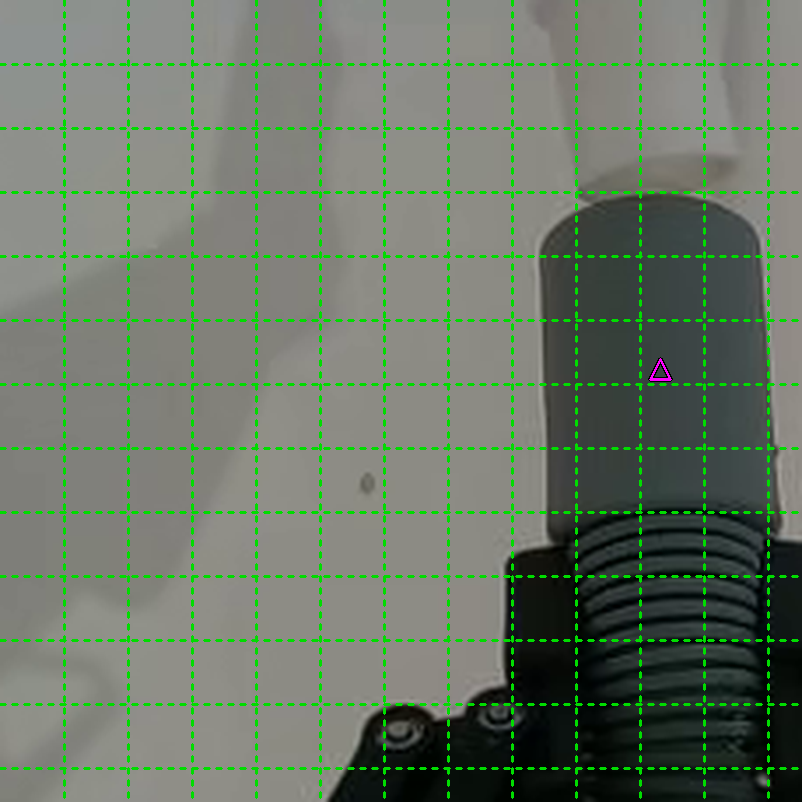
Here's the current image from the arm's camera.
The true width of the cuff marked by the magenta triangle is 1.1 in.
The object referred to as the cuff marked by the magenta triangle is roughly 1.6 in long.
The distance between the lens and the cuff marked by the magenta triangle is 6.7 in.
